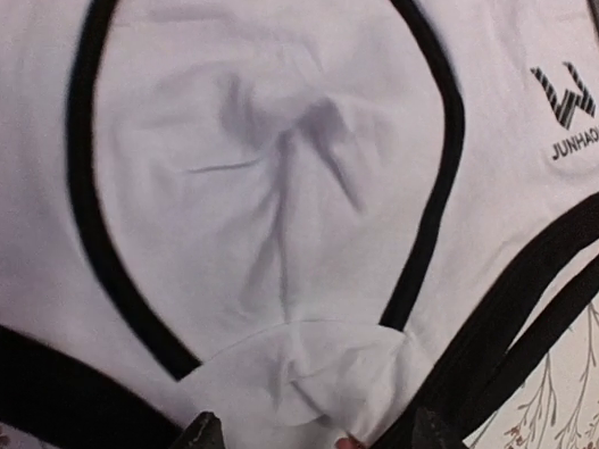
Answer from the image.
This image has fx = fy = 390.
Determine whether the spot at pixel x=132, y=108 is positioned at a distance of less than 9 inches from the camera. True or false?
Answer: true
Find the depth of the spot at pixel x=360, y=277. No need to be exact. Say it as you would aloud.
Answer: five inches
Order the spot at pixel x=115, y=334 and the spot at pixel x=410, y=32 by distance to the camera: which is closest?
Answer: the spot at pixel x=115, y=334
At what distance from the camera does the spot at pixel x=161, y=363 appear? No need to be exact. Say it as you would aloud.
Answer: four inches
What's the depth to the spot at pixel x=199, y=93? No need to be exact. Say it as you would aloud.
Answer: five inches
I'm wondering how far the spot at pixel x=360, y=277 is from the spot at pixel x=161, y=363. No need to be exact. Say it as you would aloud.
Answer: three inches
Quick one: depth of the spot at pixel x=316, y=298? No need to be exact. Say it as you would aloud.
Answer: five inches
What's the length of the vector from the spot at pixel x=410, y=32 to the spot at pixel x=316, y=298? No need to be exact. Say it as you would aloud.
Answer: four inches
